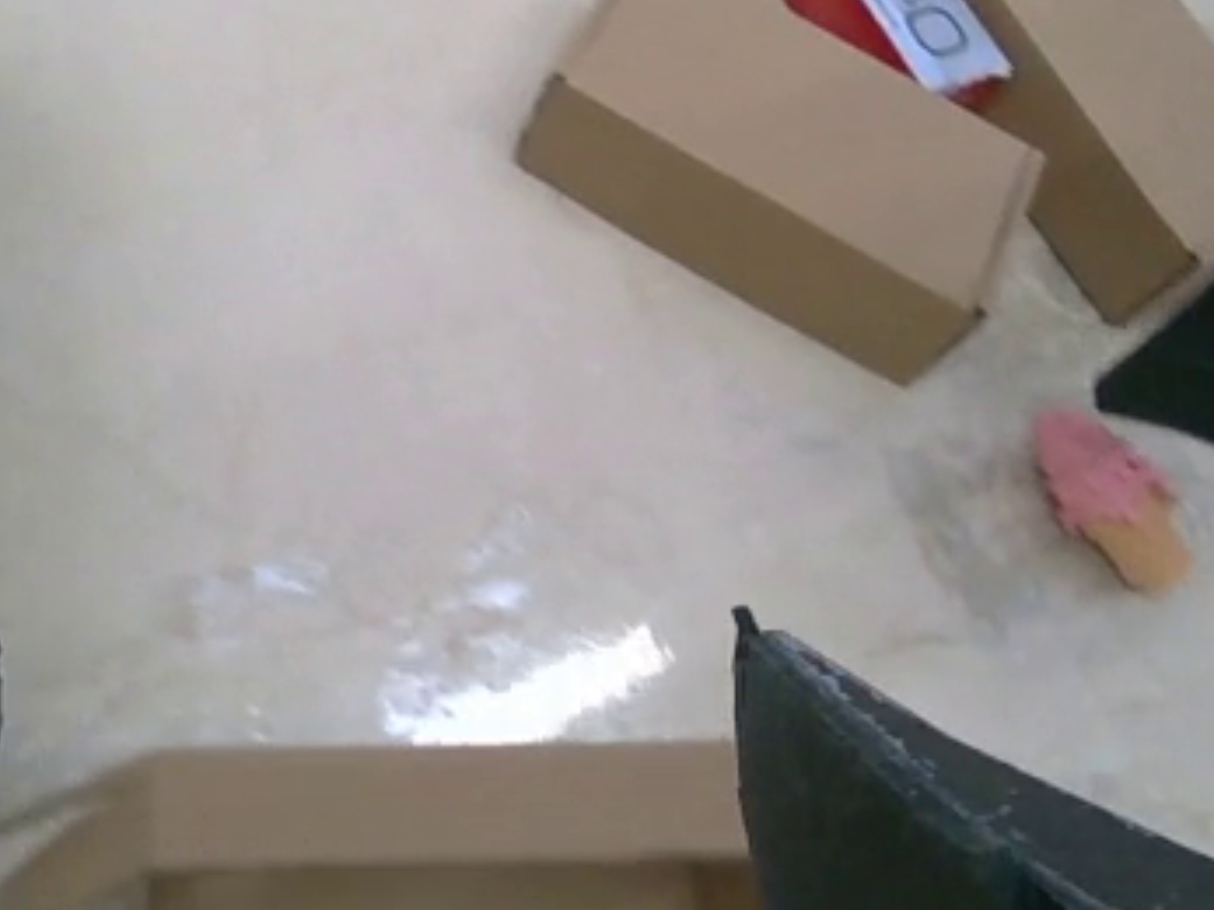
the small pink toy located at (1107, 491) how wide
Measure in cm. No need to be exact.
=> 4 cm.
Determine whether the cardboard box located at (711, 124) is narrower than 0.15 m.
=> Yes.
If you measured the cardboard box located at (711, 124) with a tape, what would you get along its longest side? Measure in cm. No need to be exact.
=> 18 cm.
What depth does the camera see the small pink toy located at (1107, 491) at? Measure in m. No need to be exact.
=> 0.49 m.
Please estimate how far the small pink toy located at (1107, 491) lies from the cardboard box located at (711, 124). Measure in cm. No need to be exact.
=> 20 cm.
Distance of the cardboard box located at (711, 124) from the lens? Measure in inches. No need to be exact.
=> 20 in.
